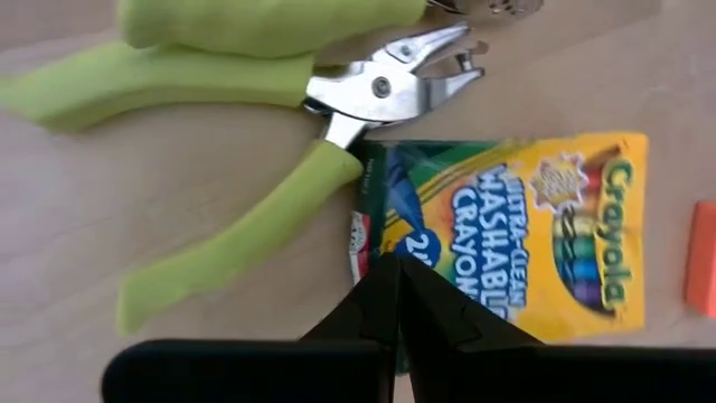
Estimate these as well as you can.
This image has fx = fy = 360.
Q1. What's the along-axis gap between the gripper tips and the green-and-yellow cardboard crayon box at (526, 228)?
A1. 1.5 centimeters

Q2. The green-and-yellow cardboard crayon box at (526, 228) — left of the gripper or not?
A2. No

